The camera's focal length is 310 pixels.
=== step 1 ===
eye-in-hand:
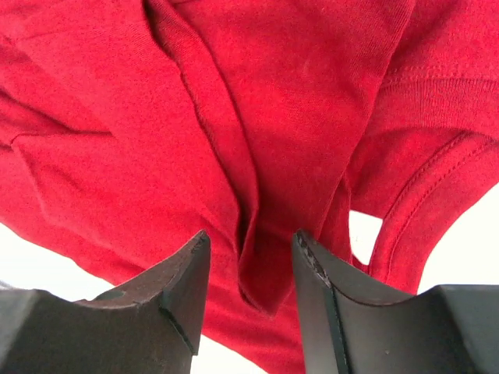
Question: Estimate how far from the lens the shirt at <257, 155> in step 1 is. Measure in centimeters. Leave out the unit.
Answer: 14.9

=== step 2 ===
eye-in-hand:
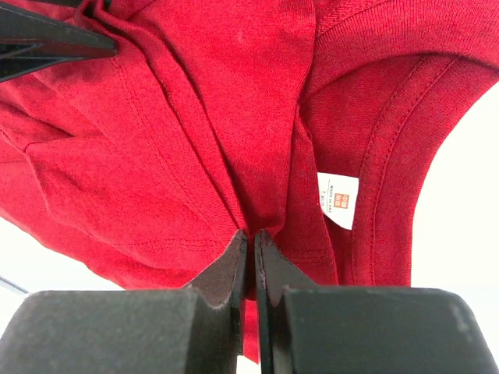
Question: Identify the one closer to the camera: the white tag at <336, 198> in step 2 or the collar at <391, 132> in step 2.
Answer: collar

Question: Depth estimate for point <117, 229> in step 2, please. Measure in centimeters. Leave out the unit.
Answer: 19.5

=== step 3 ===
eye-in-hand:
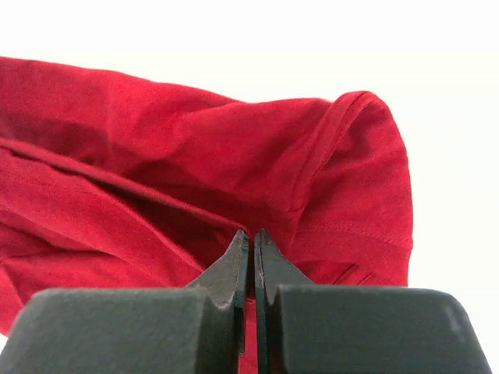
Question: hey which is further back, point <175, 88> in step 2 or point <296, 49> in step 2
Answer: point <175, 88> in step 2

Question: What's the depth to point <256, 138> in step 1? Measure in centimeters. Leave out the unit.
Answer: 14.7

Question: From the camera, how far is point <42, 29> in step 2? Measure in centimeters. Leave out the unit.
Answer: 13.3

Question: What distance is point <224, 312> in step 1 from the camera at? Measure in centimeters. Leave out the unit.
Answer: 20.7

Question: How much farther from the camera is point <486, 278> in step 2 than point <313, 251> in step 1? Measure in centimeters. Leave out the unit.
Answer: 2.1

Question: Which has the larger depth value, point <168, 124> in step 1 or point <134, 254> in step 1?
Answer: point <134, 254> in step 1

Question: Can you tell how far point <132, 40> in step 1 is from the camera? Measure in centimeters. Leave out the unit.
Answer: 14.8

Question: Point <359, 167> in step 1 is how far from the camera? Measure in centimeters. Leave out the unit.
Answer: 14.6

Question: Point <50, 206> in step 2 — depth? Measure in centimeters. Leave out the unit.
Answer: 20.2

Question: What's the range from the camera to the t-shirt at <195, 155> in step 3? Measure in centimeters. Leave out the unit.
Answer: 17.2

